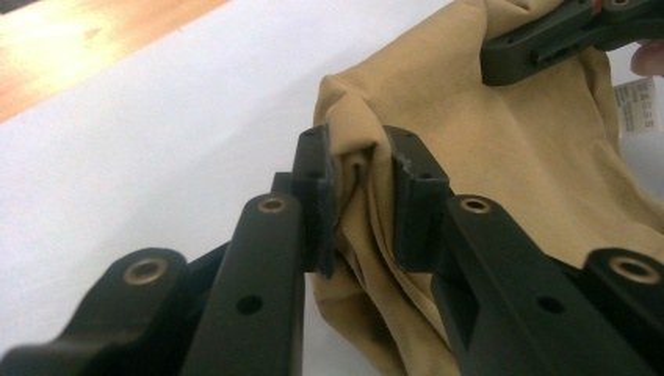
Is the camera more than 30 cm away from the spot at (16, 290)? Yes or no? no
Find the distance between the spot at (64, 215) and the camera. I need it in cm. around 15.2 cm
Depth to the spot at (458, 138), please. I need it in cm. around 13.7 cm
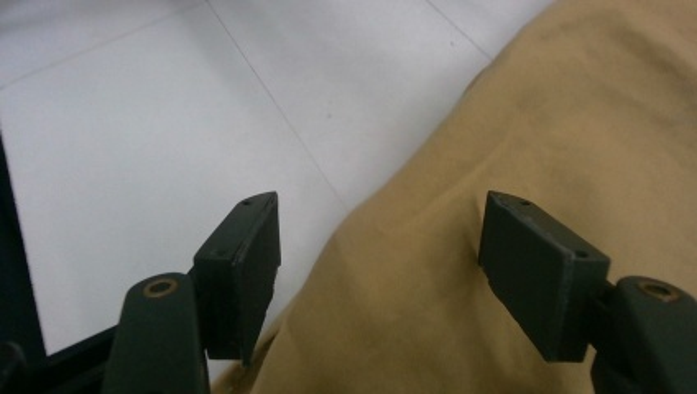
Is the camera more than 30 cm away from the spot at (56, 174)? Yes or no? no
Find the distance between the spot at (424, 314) and the camera. I need it in cm. around 9.3 cm
Depth to the spot at (114, 36), please. I need it in cm. around 17.7 cm
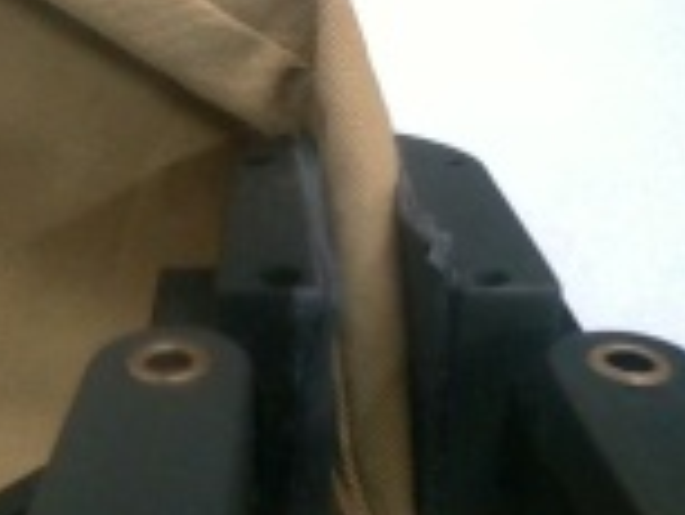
Is the camera more than 7 cm away from the spot at (69, 293)? Yes or no? yes
Find the distance between the spot at (306, 221) and the camera. I need it in cm. around 10.4 cm
Depth to the spot at (47, 127), please. I need it in cm. around 15.1 cm
